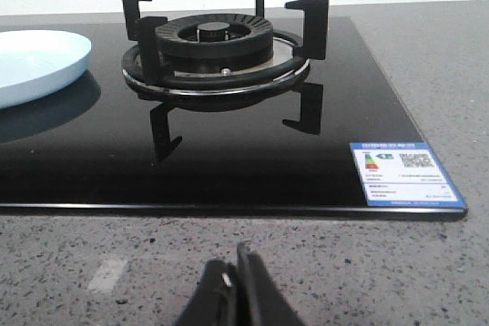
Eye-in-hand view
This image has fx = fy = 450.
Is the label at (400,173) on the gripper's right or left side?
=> Right, that's it.
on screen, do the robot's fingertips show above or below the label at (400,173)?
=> The robot's fingertips appear below the label at (400,173) in the picture.
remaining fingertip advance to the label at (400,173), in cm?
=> Approximately 14 centimetres.
